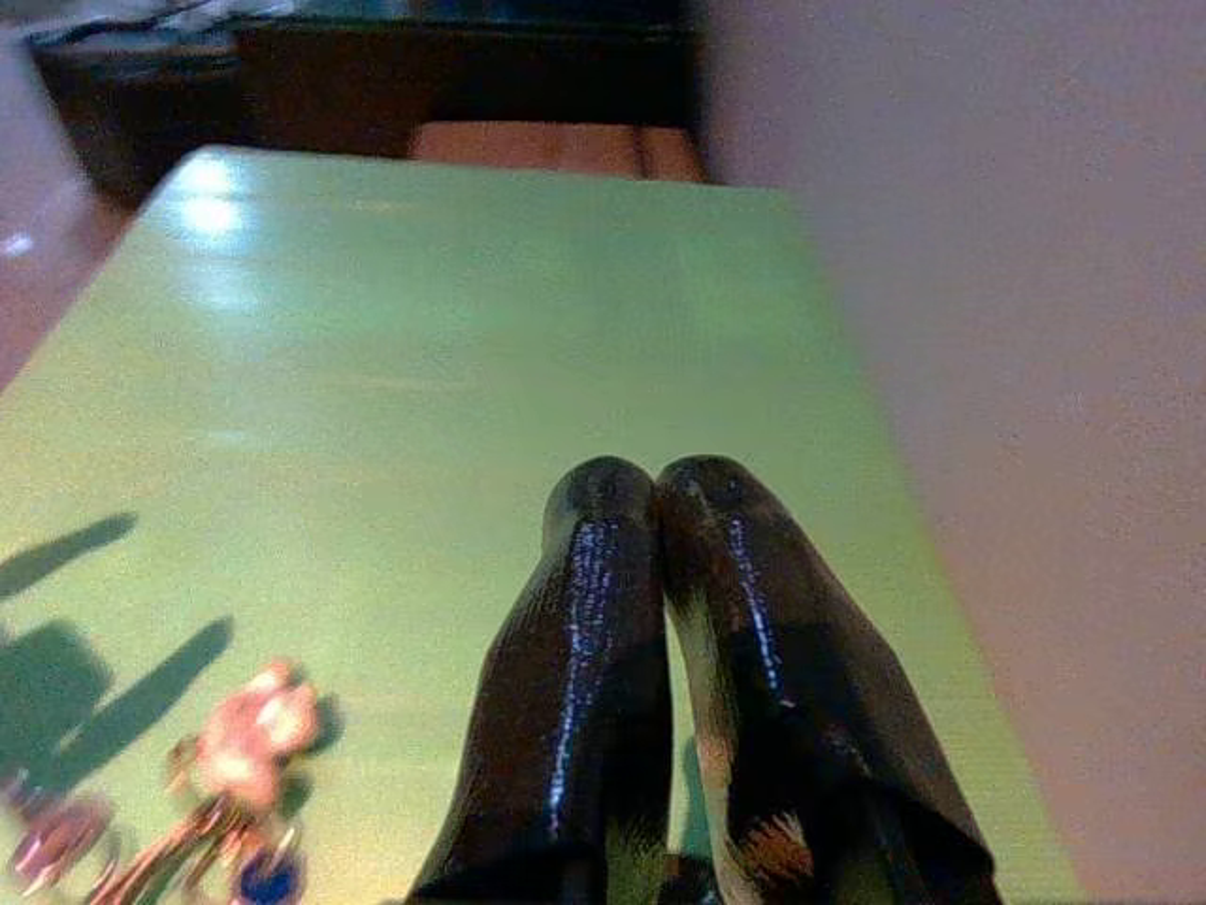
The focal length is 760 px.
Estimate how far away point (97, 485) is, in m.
0.333
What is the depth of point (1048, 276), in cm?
26.9
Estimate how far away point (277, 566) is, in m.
0.310
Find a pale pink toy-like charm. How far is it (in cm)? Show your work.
Location: (266, 721)
Opposite edges: (224, 792), (292, 677)
Size in pixels = √((292 − 224)² + (792 − 677)²) = 134 px
Physical size ≈ 4.3 cm
Distance from the camera = focal length × physical size ÷ size in pixels = 760 × 4.3 ÷ 134 = 24.4 cm
